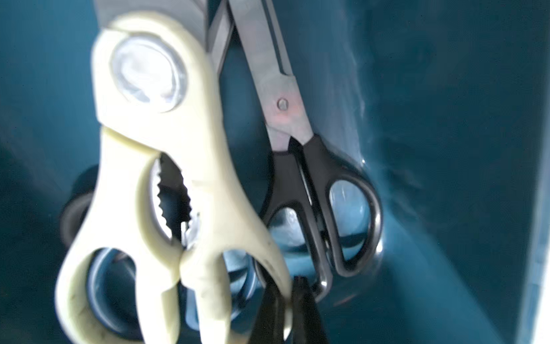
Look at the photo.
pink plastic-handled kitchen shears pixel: No pink plastic-handled kitchen shears in this image.
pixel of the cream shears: column 151, row 160
